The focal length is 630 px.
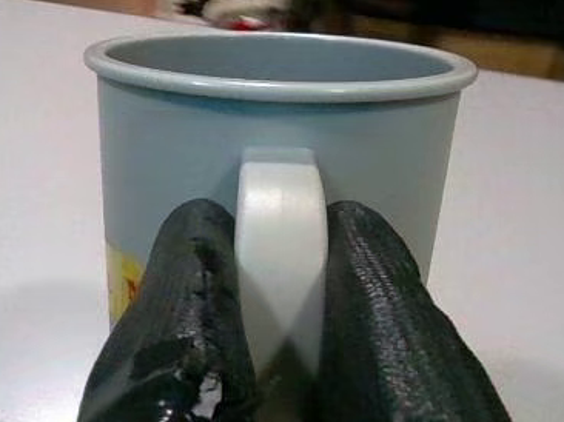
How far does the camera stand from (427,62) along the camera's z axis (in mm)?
145

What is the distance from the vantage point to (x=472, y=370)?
65 millimetres

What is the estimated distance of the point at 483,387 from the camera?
0.064 metres

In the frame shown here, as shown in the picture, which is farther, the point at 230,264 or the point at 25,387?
the point at 25,387

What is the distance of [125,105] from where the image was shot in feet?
0.359

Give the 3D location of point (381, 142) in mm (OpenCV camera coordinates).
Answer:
(17, -12, 109)

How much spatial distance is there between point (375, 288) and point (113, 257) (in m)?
0.075

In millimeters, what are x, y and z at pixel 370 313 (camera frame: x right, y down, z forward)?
(9, 11, 69)

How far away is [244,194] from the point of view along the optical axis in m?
0.083

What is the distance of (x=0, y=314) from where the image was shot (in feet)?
1.009

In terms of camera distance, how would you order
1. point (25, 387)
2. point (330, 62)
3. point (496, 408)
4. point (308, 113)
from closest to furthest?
point (496, 408)
point (308, 113)
point (330, 62)
point (25, 387)

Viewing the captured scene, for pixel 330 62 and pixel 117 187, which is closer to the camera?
pixel 117 187

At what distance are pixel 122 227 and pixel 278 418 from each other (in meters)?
0.055

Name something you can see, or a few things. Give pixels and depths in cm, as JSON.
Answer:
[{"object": "pale handle", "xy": [281, 267], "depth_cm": 7.8}]

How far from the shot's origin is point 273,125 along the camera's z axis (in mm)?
101

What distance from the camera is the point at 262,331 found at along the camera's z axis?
3.13 inches

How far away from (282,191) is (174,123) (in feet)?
0.096
